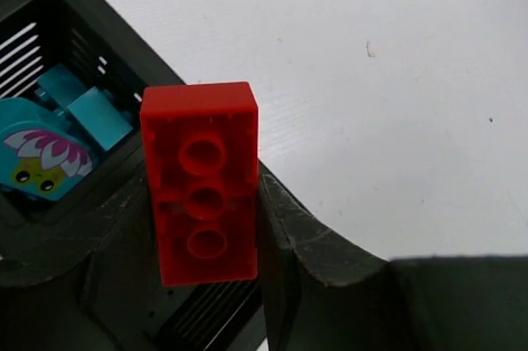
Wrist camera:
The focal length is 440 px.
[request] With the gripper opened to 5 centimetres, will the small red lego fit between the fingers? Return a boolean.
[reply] true
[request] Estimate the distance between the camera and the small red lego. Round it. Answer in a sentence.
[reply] The camera depth at the small red lego is 12 centimetres.
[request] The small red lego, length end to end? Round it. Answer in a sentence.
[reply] The length of the small red lego is about 7 centimetres.
